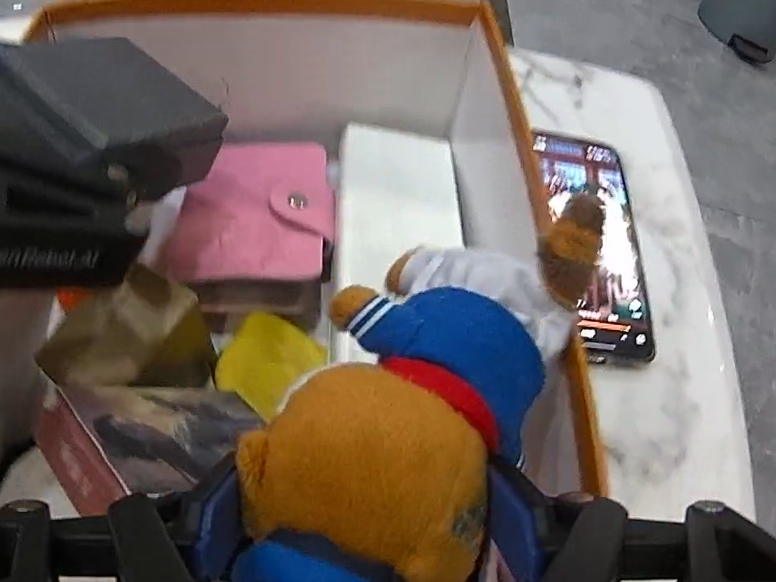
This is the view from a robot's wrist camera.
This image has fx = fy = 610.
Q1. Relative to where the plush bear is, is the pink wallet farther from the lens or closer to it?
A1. Farther

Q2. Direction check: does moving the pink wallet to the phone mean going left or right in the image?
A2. Right

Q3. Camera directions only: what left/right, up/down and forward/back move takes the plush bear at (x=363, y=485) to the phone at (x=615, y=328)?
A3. Right 12.8 cm / up 2.8 cm / forward 18.4 cm

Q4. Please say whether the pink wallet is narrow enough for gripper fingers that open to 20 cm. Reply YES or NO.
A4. YES

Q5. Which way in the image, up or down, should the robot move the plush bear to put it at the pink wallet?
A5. Up

